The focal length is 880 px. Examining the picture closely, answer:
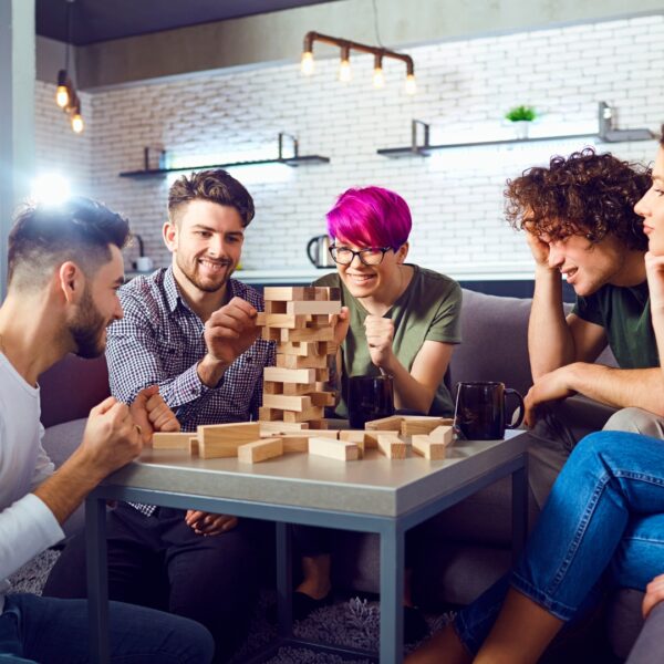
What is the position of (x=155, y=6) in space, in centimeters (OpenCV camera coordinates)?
(-157, -290, 781)

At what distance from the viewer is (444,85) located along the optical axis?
24.4 ft

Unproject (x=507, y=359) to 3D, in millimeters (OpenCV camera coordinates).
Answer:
(563, 87, 2822)

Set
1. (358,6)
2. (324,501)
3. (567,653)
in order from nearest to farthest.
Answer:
(324,501)
(567,653)
(358,6)

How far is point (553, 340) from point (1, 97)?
2.24 metres

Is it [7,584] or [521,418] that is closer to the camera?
[7,584]

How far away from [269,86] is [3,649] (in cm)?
748

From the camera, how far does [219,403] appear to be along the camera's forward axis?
2.20 m

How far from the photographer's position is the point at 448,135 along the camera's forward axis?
24.5 ft

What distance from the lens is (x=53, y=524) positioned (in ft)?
4.55

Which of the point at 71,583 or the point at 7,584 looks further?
the point at 71,583

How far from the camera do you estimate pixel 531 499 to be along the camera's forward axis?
2193 millimetres

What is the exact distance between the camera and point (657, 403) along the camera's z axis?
1.85 metres

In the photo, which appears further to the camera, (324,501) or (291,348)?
(291,348)

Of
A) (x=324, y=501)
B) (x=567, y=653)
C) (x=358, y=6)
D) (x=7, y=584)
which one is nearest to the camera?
(x=324, y=501)

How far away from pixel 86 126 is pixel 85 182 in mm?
583

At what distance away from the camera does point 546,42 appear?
7.05 meters

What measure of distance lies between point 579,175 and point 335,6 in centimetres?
601

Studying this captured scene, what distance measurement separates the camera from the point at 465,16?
7168mm

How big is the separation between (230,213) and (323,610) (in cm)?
108

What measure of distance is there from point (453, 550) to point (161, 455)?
3.44 ft

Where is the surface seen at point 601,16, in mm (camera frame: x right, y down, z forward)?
(2052, -2406, 6691)

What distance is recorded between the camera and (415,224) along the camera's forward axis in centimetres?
768
